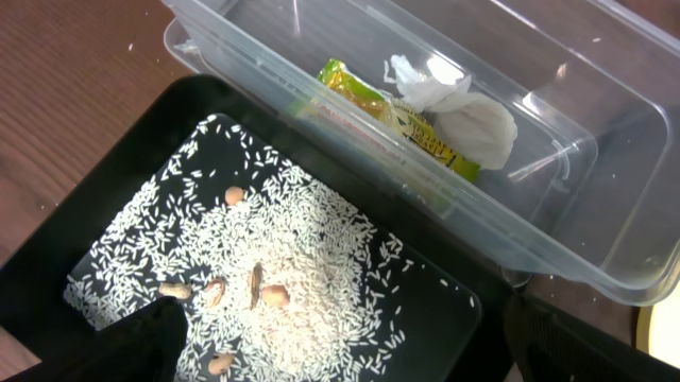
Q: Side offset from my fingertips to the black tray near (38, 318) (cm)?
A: 19.0 centimetres left, more or less.
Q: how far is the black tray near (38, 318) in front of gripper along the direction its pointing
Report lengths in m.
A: Close to 0.087 metres.
